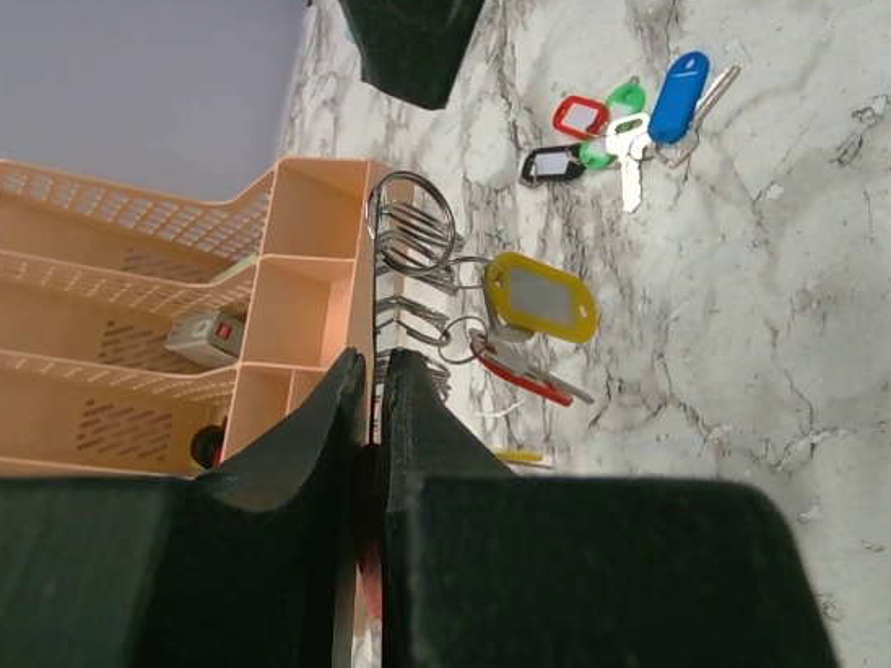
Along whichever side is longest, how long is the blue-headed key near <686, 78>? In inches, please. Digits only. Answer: 1.9
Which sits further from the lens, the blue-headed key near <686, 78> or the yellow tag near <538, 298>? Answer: blue-headed key
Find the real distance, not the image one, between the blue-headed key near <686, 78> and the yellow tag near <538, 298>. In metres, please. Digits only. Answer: 0.187
